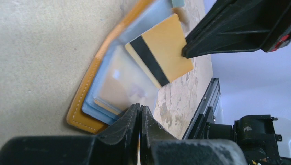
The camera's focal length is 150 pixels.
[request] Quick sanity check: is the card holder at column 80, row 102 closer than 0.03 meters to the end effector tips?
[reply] no
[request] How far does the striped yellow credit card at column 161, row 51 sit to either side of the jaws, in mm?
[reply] right: 22 millimeters
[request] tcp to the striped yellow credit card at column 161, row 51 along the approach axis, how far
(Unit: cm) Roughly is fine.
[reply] roughly 4 centimeters
